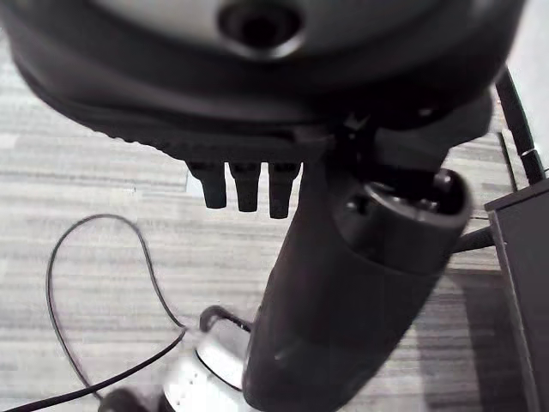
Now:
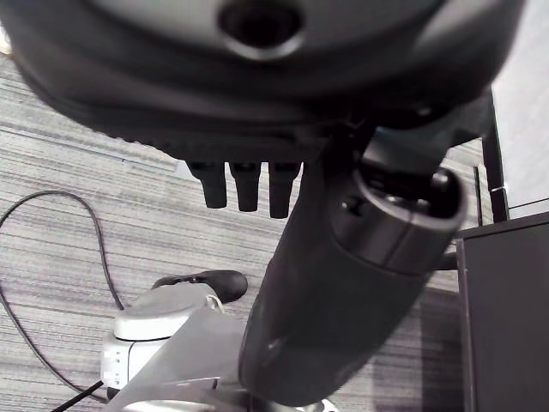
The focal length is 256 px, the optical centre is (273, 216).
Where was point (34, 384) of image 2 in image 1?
out of view
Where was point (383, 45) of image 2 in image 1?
on the gripper
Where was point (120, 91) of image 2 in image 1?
on the gripper
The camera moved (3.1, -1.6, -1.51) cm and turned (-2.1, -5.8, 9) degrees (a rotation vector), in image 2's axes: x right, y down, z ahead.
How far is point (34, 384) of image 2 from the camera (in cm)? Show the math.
Same point in image 1: out of view, so can't triangulate
Depth ≈ 34.0 cm
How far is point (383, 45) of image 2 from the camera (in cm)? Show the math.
Same point in image 1: it moves with the camera, so can't triangulate
Depth ≈ 4.1 cm
